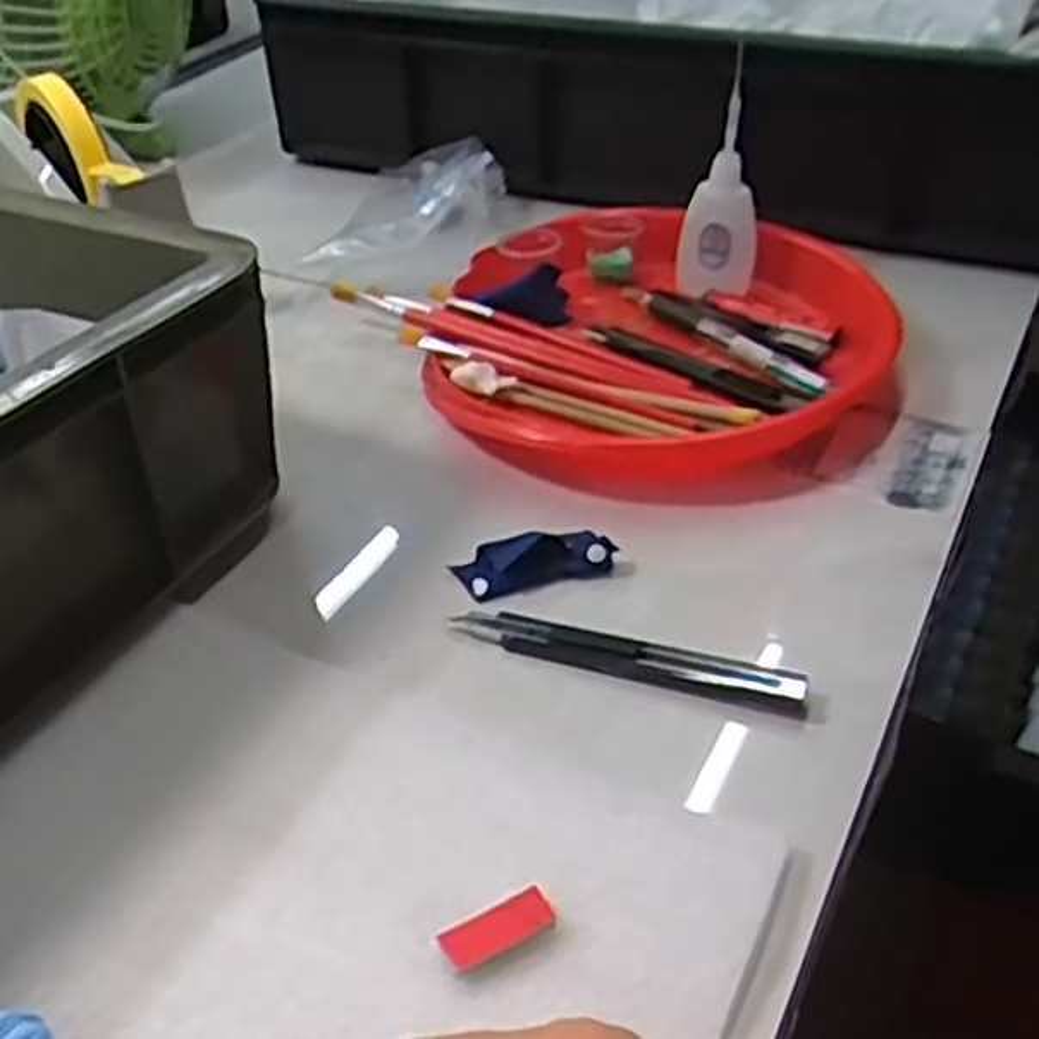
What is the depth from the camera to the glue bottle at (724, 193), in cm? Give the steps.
Opposite edges: (739, 42), (737, 295)
Real span across the line of sight ≈ 14.2 cm
Span in the image = √((739 - 737)² + (295 - 42)²) = 253 px
Focal length ≈ 1100 px
Depth = focal length · real span / span in the image = 1100 · 14.2 / 253 = 61.7 cm
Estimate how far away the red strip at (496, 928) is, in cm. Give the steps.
Opposite edges: (444, 956), (550, 901)
Real span across the line of sight ≈ 3.6 cm
Span in the image = √((550 - 444)² + (956 - 901)²) = 119 px
Depth = focal length · real span / span in the image = 1100 · 3.6 / 119 = 33.3 cm
